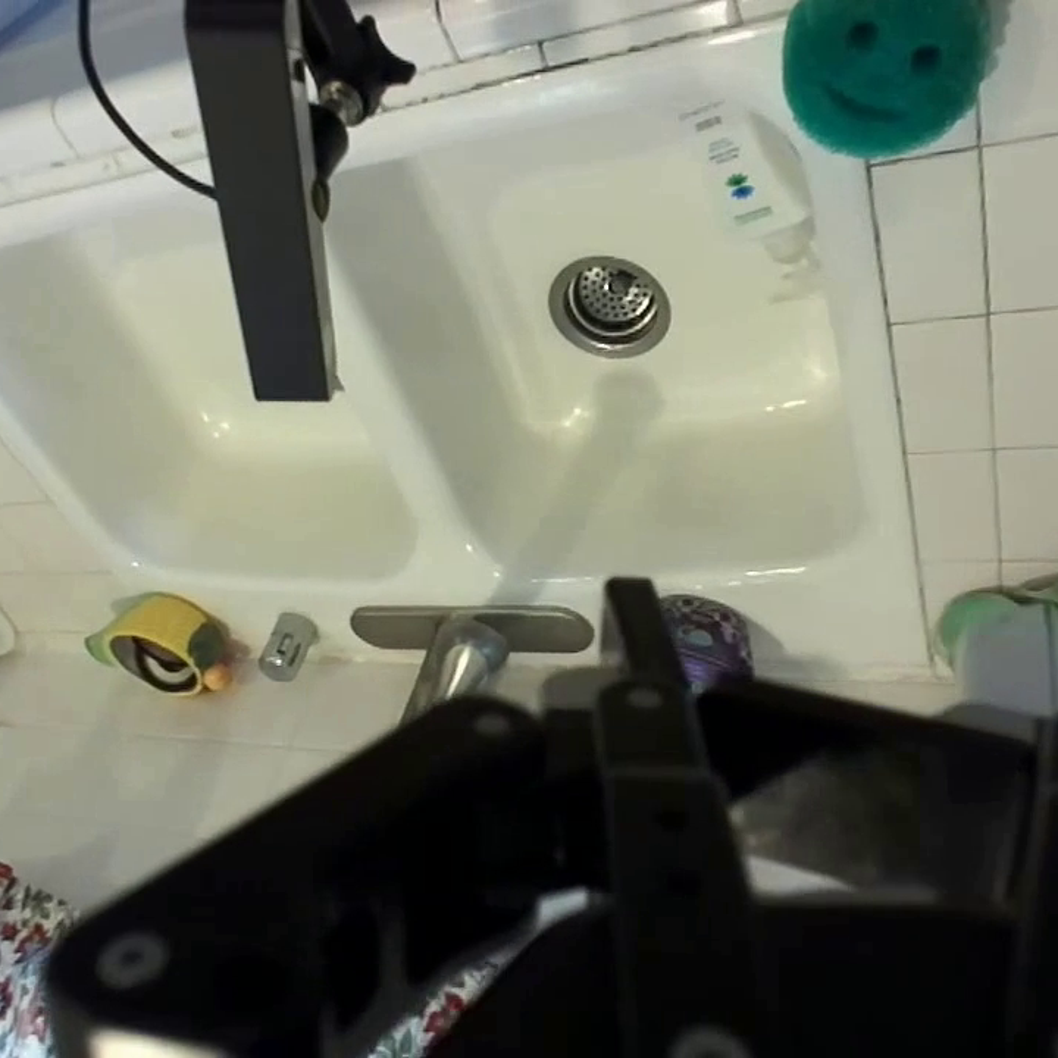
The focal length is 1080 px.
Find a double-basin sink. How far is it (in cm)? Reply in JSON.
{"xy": [757, 487], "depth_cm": 96.1}
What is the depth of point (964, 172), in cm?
59.9
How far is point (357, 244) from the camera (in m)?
0.863
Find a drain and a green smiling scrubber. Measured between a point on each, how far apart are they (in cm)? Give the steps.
Drain: at (613, 306), depth ≈ 100.4 cm
Green smiling scrubber: at (882, 65), depth ≈ 53.3 cm
Offset in the image plane ≈ 6.7 cm
Depth offset = 100.4 − 53.3 = 47.1 cm
Distance = √(offset in the image plane² + depth offset²) = √(6.7² + 47.1²) = 47.6 cm
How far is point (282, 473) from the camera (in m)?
1.242
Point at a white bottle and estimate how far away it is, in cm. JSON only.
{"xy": [751, 177], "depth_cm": 79.8}
